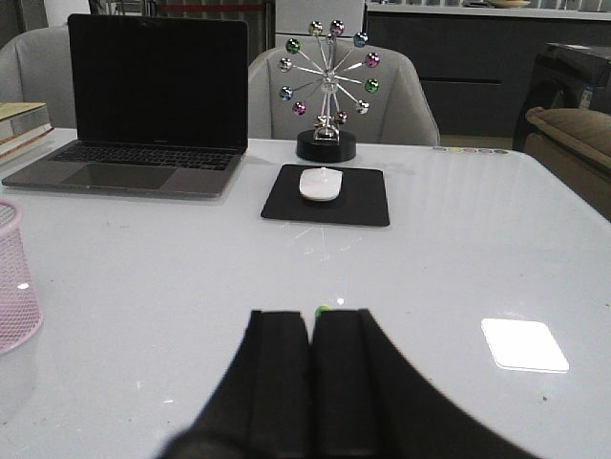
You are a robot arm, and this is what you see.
Q1. Am I right that the spot at pixel (x=578, y=62) is closer to the camera than the spot at pixel (x=142, y=181), or not? Return a boolean.
A1. False

Q2. In three-dimensional space, how far apart are the spot at pixel (x=162, y=87) and the spot at pixel (x=598, y=358) (centimeters)? A rough figure will do. Leave out the unit.
A2. 71

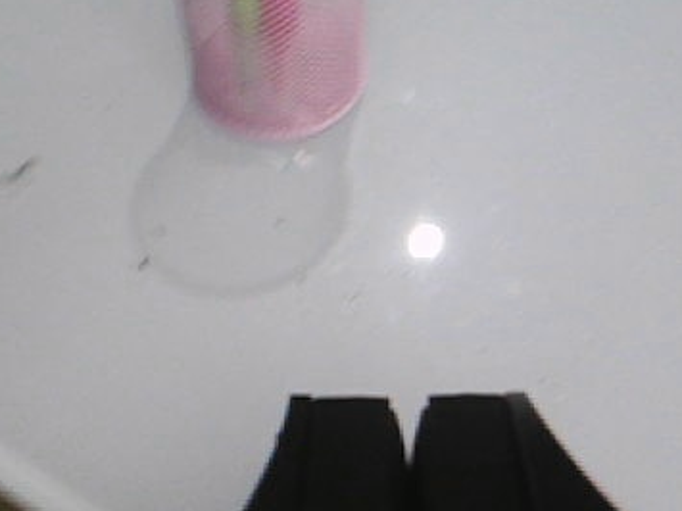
Q3. Am I right that the spot at pixel (x=12, y=48) is closer to the camera than the spot at pixel (x=385, y=425), or not? Return a boolean.
A3. False

Q4. In three-dimensional space, how far apart are the spot at pixel (x=385, y=425) and the spot at pixel (x=131, y=281) (centimeters)? A rough figure will do. Leave out the unit.
A4. 30

